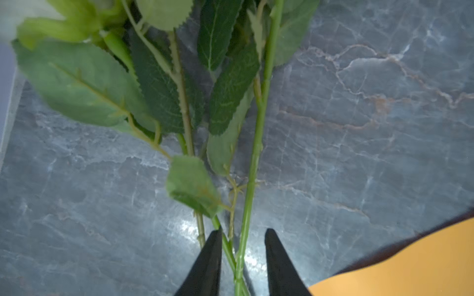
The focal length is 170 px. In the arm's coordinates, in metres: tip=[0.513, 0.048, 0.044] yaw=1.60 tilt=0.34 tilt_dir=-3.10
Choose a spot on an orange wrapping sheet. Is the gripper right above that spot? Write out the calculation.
Orange wrapping sheet: pixel (432, 268)
Spot straight below the gripper: (238, 213)
Offset right in the image ≈ 0.149 m
Offset up in the image ≈ -0.042 m
Image right, in the arm's axes = (cos(yaw), sin(yaw)) = (cos(1.60), sin(1.60)) = (-0.029, 1.000)
Image up, in the arm's axes = (-sin(yaw), cos(yaw)) = (-1.000, -0.029)
Move = offset right * image right + offset up * image up = 0.149 * (-0.029, 1.000) + (-0.042) * (-1.000, -0.029) = (0.038, 0.150) m
Target = tip + move = (0.513, 0.048) + (0.038, 0.150) = (0.551, 0.198) m
Distance to move = sqrt(0.038^2 + 0.150^2) = 0.155 m
Lined up (within 0.02 m)? 0.155 >= 0.02, so no
